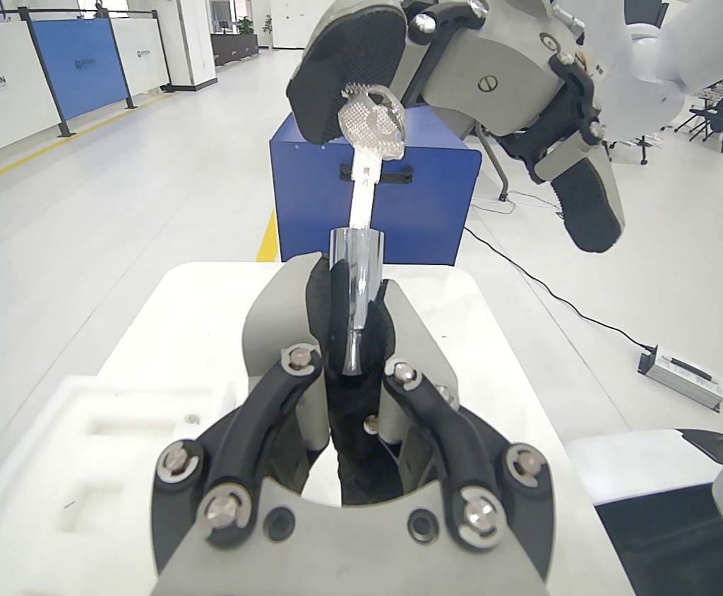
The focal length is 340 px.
From the viewpoint of this photo, pixel (640, 509) is five hundred ninety-four millimetres away.
distance from pixel (39, 61) to pixel (565, 131) is roughly four thousand six hundred four millimetres
Between pixel (671, 536) and pixel (73, 511), the greater distance from the camera belongs to pixel (671, 536).
In this image, pixel (39, 61) is behind pixel (27, 405) by roughly one thousand seven hundred sixty-five millimetres.
From the look of it, pixel (593, 384) is one thousand two hundred sixty-eight millimetres from the camera.
Pixel (565, 131) is at a depth of one hundred forty-six millimetres.
Pixel (73, 511) and pixel (640, 509) sit about eight hundred fifty-one millimetres from each other.
